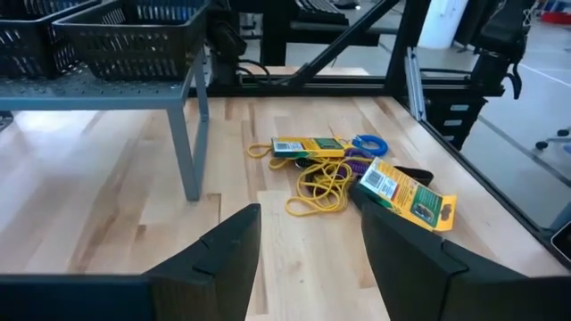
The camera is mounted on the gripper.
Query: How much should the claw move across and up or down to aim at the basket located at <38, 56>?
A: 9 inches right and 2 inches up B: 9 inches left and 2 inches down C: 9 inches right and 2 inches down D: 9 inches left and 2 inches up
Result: D
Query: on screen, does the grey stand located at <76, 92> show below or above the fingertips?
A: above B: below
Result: A
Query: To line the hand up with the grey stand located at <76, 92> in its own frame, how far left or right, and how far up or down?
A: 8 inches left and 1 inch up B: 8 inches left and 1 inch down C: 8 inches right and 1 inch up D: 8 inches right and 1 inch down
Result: A
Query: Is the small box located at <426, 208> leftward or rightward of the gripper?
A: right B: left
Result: A
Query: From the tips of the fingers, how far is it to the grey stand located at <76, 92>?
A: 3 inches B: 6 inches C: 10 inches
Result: C
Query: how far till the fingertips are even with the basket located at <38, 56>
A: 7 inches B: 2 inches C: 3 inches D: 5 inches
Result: A
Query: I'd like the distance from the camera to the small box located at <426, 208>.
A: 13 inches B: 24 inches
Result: A
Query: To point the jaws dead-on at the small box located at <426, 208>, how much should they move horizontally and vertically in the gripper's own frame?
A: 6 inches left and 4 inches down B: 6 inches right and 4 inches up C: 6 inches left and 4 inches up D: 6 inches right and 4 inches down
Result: D
